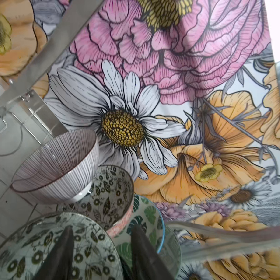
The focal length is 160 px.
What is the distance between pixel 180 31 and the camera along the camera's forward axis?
289 millimetres

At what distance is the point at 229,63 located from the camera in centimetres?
32.9

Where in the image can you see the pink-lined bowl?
[57, 167]

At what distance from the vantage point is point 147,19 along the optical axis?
0.270m

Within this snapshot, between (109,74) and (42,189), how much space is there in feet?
0.774

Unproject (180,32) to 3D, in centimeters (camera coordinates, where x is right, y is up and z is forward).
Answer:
(6.1, 16.5, 29.0)

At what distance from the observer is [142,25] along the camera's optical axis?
0.897 feet

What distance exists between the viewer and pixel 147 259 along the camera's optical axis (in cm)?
6.6

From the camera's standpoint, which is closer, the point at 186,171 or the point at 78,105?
the point at 78,105

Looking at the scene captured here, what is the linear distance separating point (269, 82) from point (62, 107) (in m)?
0.399

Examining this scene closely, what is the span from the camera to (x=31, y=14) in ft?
0.763

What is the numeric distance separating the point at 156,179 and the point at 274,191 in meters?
0.321

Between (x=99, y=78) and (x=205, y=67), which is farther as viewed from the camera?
(x=205, y=67)

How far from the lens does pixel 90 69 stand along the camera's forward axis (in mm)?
287

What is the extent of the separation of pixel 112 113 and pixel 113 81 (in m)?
0.062

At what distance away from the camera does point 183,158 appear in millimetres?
424

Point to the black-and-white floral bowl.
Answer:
[40,249]

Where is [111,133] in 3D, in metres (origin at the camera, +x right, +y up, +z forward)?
(-0.068, 0.012, 0.361)

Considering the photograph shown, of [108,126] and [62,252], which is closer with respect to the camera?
[62,252]
